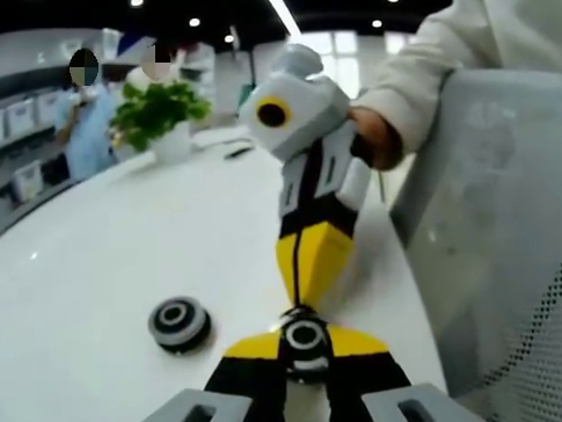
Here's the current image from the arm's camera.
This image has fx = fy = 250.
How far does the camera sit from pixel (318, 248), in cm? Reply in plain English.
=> From the lens, pixel (318, 248) is about 13.5 cm away.
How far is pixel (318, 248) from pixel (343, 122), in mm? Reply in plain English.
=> From pixel (318, 248) to pixel (343, 122) it is 102 mm.
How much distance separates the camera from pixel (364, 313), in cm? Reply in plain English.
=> The depth of pixel (364, 313) is 15.0 cm.
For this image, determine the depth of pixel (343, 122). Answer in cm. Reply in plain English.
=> The distance between the lens and pixel (343, 122) is 17.7 cm.
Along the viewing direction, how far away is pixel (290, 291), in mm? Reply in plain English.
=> Measured from the camera, pixel (290, 291) is 143 mm away.
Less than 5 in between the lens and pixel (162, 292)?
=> no
